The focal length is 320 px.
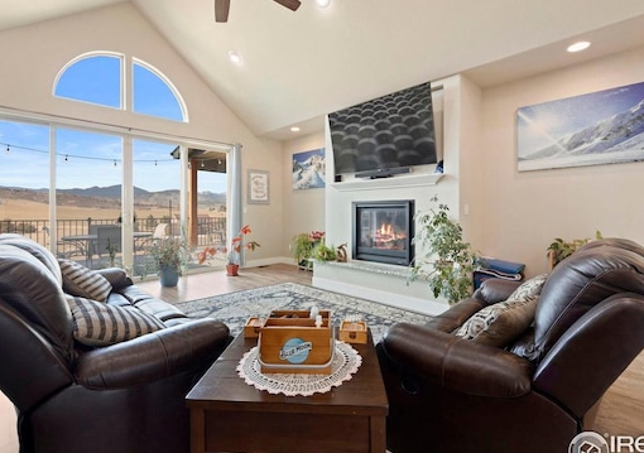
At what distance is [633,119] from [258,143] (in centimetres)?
535

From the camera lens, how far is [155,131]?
4.95 meters

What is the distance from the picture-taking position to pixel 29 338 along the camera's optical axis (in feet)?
3.33

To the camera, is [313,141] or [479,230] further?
[313,141]

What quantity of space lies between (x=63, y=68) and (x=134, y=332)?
180 inches

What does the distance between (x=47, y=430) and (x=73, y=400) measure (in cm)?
13

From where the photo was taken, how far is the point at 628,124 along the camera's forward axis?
2985 millimetres

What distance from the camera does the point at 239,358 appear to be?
123 centimetres

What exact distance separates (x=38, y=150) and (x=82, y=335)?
14.0 feet

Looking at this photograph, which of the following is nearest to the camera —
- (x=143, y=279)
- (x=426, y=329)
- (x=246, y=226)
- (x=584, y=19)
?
(x=426, y=329)

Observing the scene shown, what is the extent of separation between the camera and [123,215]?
4810 mm

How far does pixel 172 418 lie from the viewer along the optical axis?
50.8 inches

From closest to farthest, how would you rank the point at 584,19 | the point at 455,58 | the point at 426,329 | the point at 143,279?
the point at 426,329, the point at 584,19, the point at 455,58, the point at 143,279

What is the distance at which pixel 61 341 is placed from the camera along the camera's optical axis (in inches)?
44.6

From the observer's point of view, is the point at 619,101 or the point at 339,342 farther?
the point at 619,101

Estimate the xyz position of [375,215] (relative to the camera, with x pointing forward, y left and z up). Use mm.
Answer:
(4369, -734, 158)

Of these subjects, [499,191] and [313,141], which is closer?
[499,191]

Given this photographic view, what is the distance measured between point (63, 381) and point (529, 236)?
4.10 metres

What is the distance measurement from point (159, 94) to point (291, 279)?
3655mm

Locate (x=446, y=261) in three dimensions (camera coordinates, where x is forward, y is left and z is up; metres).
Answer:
(3.34, -1.30, -0.37)

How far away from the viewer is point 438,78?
3.63 metres

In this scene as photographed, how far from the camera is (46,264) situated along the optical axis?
1552 millimetres

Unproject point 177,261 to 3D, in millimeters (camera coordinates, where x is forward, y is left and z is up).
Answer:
(4632, 2117, -515)
